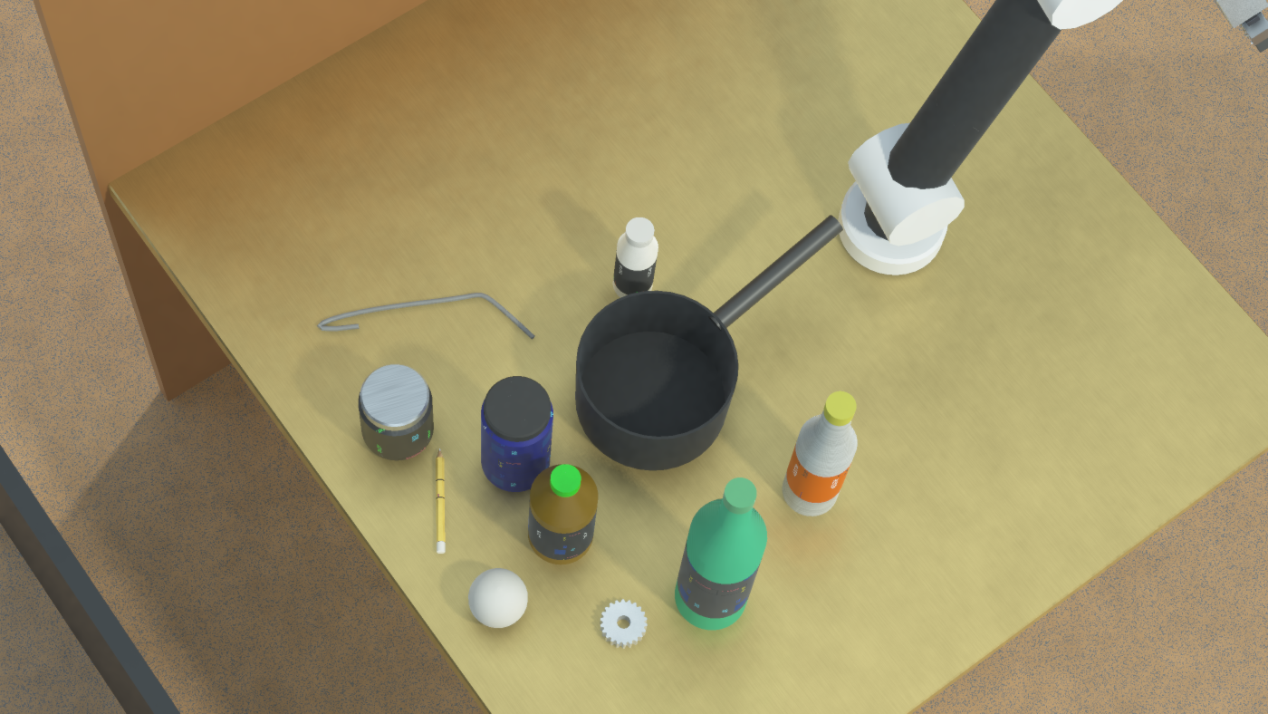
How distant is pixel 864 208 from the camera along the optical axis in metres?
2.523

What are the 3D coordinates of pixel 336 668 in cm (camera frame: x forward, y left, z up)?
(292.7, 38.4, -40.2)

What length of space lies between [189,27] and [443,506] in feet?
1.860

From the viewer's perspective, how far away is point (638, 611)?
2338mm

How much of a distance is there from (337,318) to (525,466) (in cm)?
29.4

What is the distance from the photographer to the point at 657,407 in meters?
2.443

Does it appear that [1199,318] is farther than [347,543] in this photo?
No

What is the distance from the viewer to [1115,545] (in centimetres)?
241.4

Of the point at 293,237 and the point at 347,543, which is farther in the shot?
the point at 347,543

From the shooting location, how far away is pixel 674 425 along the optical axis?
7.991ft

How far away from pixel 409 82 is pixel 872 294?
58.1 cm

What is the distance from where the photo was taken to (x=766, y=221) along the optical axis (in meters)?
2.549

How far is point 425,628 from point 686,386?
0.386 m

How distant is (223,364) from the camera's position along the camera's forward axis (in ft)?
10.107

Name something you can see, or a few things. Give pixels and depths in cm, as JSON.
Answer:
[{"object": "bottle", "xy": [821, 458], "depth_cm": 227.1}, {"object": "gear", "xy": [627, 614], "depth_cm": 233.5}]

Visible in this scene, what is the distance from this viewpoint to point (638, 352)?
246.9 centimetres

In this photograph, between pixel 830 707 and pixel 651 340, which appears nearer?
pixel 830 707

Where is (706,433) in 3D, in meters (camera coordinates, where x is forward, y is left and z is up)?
(2.366, -0.075, -0.080)
